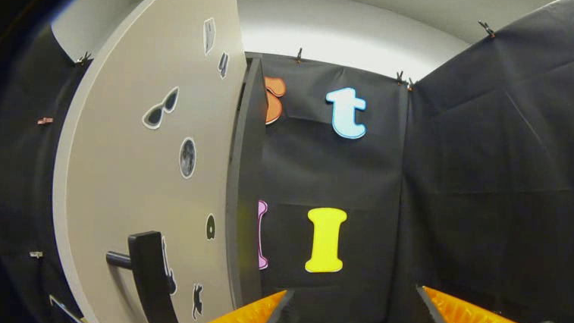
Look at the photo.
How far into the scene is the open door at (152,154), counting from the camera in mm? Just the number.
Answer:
165
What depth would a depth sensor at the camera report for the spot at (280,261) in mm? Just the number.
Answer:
911
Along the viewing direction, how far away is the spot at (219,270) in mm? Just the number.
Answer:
337
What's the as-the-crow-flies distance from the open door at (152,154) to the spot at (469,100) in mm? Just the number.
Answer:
874
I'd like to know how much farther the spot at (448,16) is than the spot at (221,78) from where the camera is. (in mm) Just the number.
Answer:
830
